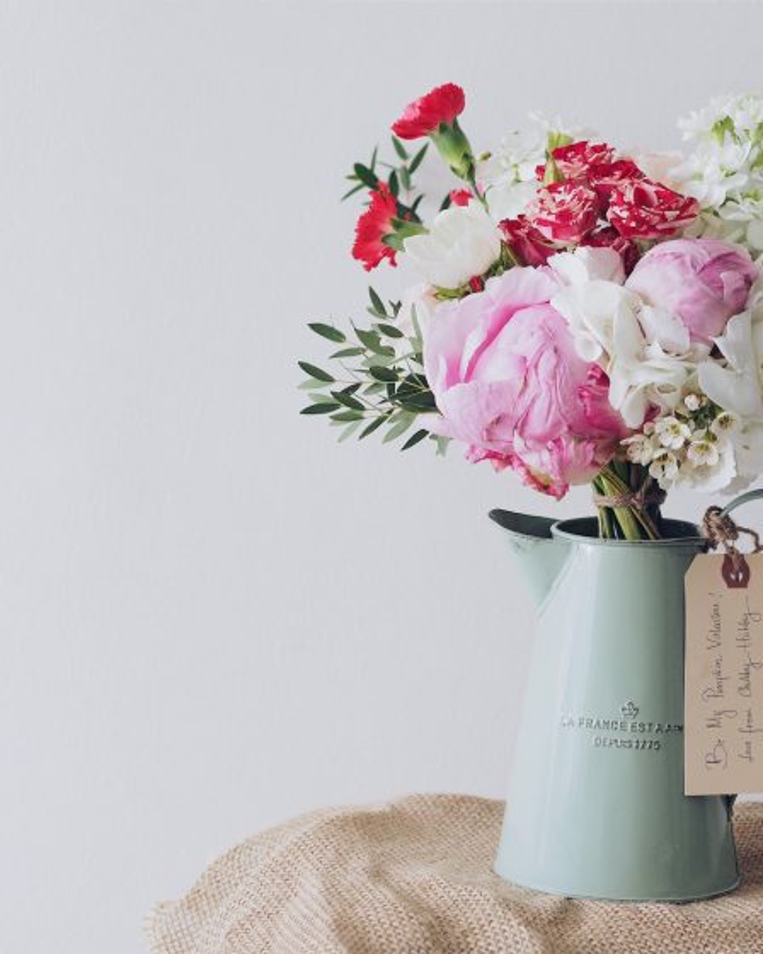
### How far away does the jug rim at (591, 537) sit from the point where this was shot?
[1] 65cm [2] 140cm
2

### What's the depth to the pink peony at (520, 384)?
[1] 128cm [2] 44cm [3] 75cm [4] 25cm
1

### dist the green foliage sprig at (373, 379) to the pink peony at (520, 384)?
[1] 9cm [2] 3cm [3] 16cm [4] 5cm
3

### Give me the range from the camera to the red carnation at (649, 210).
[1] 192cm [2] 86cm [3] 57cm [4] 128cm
4

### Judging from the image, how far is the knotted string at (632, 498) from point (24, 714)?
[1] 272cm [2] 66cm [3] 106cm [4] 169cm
2

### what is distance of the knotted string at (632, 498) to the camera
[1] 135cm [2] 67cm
1

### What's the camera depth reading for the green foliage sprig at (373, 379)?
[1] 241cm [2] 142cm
2

